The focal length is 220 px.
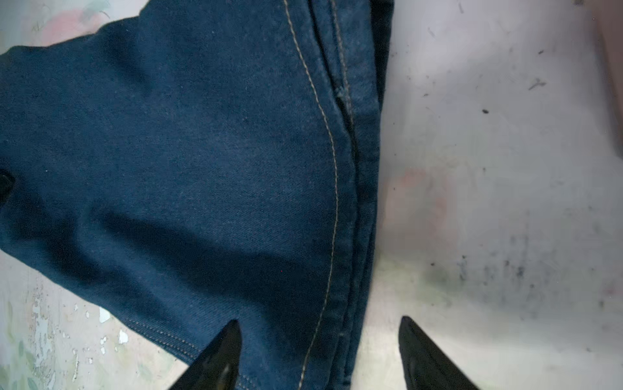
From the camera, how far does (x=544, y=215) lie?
9.7 cm

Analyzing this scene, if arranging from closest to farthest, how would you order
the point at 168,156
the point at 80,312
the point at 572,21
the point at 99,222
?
1. the point at 572,21
2. the point at 168,156
3. the point at 99,222
4. the point at 80,312

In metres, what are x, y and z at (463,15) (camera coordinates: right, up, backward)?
(0.070, 0.085, -0.106)

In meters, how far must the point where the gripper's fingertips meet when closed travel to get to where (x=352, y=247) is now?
0.046

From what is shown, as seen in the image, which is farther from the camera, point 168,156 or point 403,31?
point 168,156

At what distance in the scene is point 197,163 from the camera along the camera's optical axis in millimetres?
141

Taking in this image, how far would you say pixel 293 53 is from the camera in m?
0.112

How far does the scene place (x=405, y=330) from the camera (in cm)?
8.6

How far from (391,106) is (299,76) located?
1.99 inches

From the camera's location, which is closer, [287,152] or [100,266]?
[287,152]

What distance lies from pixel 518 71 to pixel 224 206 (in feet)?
0.536

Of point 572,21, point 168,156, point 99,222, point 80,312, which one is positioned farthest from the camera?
point 80,312

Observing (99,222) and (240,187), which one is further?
(99,222)

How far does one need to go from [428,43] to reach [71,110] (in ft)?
0.907

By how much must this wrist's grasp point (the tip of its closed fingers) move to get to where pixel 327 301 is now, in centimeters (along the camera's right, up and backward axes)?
(0.8, -0.4, -3.7)

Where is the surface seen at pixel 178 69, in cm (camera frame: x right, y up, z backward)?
(-8.5, 7.7, -13.6)

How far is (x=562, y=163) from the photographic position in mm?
95

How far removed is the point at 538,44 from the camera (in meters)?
0.096

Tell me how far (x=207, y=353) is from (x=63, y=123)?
0.250 m

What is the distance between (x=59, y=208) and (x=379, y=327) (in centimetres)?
29.9

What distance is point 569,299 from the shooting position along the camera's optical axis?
0.312 feet

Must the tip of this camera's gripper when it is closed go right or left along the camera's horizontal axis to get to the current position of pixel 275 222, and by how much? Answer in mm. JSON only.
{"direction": "left", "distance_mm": 23}

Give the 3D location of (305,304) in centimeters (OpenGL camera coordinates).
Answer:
(-0.7, -5.8, -13.6)

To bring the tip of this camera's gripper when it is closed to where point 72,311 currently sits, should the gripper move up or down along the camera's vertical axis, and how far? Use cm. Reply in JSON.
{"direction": "down", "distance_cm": 6.5}

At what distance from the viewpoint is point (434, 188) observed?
0.113 m

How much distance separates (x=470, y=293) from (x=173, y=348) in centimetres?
20.6

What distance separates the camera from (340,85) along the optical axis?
0.378ft
